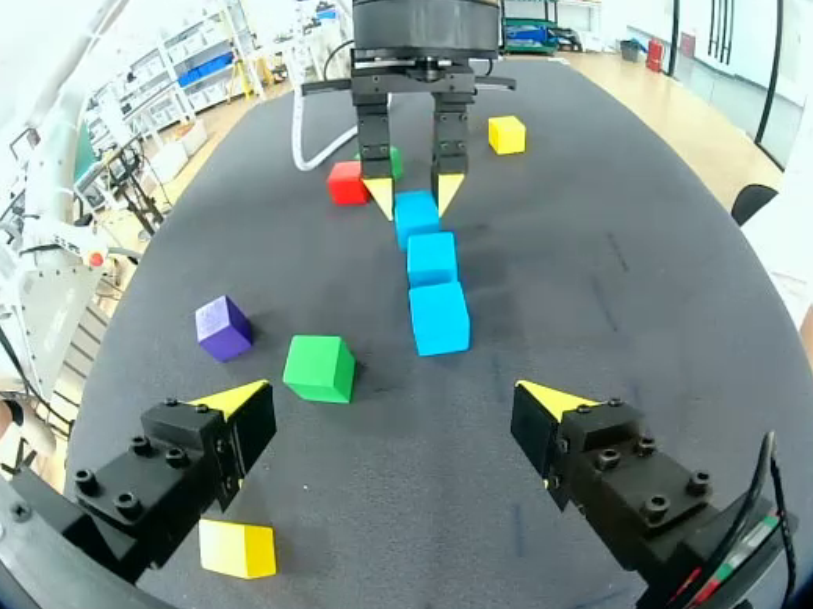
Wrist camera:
Width-wise, the blue cube at (442, 324) comes in at 1.1 inches.
